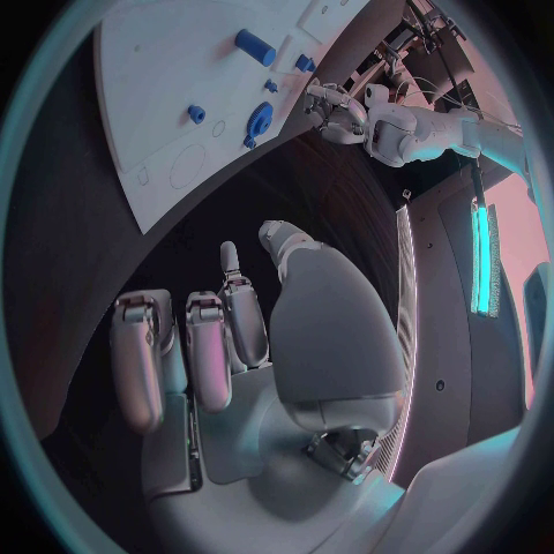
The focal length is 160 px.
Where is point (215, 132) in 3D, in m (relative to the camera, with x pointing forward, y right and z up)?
(0.177, -0.082, 0.165)

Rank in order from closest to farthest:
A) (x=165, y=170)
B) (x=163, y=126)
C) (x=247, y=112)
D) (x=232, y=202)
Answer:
(x=163, y=126), (x=165, y=170), (x=247, y=112), (x=232, y=202)

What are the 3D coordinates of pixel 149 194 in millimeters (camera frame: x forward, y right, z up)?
(149, -156, 83)

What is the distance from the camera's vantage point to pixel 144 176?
123mm

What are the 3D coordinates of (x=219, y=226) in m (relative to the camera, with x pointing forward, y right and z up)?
(0.358, -0.128, 0.097)

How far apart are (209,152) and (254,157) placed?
0.25m

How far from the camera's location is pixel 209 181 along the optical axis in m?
0.30

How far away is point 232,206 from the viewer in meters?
0.38

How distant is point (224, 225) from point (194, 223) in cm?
7.7

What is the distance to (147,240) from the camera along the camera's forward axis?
0.717ft

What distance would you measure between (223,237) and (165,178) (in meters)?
0.21

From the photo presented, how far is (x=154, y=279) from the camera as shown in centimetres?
25.4

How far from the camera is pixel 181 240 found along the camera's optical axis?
29.4 cm

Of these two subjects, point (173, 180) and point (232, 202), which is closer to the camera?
point (173, 180)

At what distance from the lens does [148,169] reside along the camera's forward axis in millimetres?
121

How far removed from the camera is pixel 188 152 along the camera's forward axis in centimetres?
16.4

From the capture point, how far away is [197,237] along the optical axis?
320mm

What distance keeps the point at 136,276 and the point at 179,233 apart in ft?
0.37

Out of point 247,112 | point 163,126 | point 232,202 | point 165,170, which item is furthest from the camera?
point 232,202

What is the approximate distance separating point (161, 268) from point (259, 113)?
296 millimetres

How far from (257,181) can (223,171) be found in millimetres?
141

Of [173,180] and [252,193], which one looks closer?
[173,180]

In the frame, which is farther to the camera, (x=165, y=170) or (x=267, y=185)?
(x=267, y=185)
